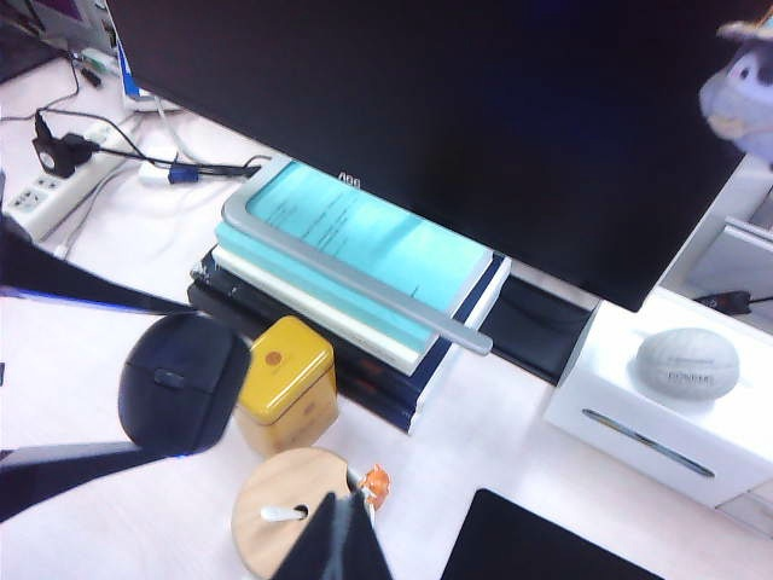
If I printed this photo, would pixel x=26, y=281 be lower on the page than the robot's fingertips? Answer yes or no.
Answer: no
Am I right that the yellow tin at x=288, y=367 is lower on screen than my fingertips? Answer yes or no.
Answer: no
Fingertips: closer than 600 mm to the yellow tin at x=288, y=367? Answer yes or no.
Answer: yes
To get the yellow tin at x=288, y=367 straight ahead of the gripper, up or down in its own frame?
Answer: down
